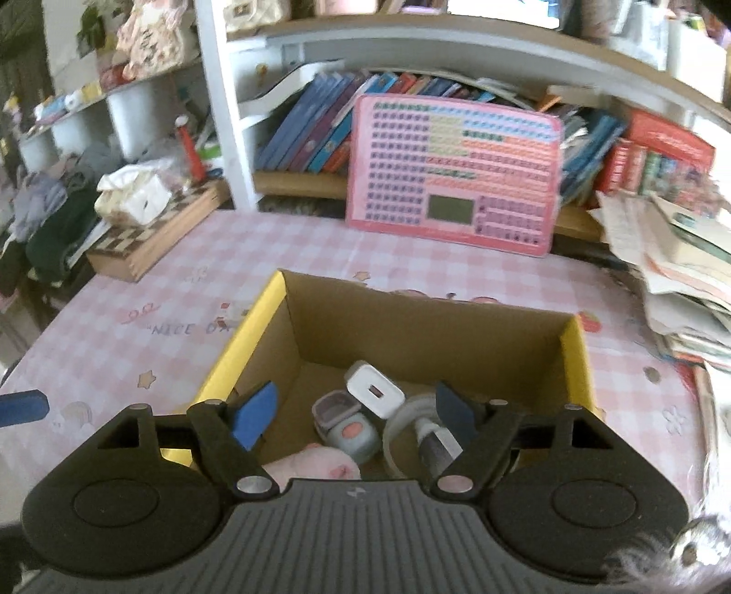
<question>what depth is the spot at pixel (352, 495) at
Reply in plain English.</question>
<answer>It's 0.052 meters away.</answer>
<question>For this image, is the camera closer to the spot at pixel (287, 549) or not, when compared with the spot at pixel (378, 226)?</question>
<answer>Yes.</answer>
<question>Relative to the camera, is the spot at pixel (327, 220) nearer than the spot at pixel (292, 470)?</question>
<answer>No.</answer>
<question>The spot at pixel (535, 49) and the spot at pixel (170, 430): which of them is farther from the lens? Reply in plain English.</question>
<answer>The spot at pixel (535, 49), it's more distant.</answer>
<question>How far is the spot at pixel (170, 430) to the spot at pixel (292, 470)? Reply in plain English.</question>
<answer>They're about 0.136 meters apart.</answer>
